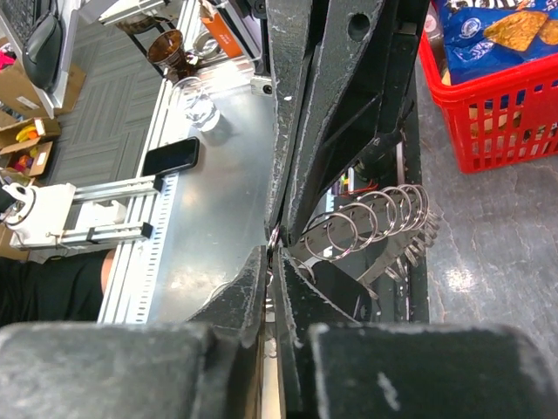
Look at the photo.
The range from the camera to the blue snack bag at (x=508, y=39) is 44.3cm.
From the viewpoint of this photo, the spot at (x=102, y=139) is 237.6cm away.
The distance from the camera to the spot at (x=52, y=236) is 84.6cm.
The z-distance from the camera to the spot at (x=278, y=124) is 14.0cm.
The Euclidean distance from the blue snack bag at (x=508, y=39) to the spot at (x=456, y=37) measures 6.4cm.
